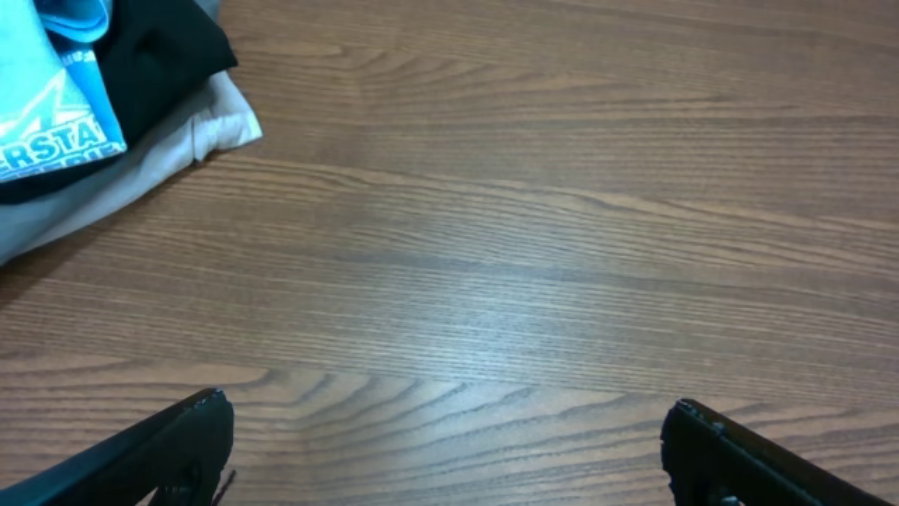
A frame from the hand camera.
the black cloth near (163, 48) depth from viewpoint (m) = 0.266
end effector to the blue garment near (61, 132) axial (m) = 0.164
the black cloth near (163, 48) lateral position vs fingertips (m; positive means left) = 0.169
alignment offset from the gripper axis to the blue garment near (61, 132) (m; positive means left and down) = 0.200, -0.026
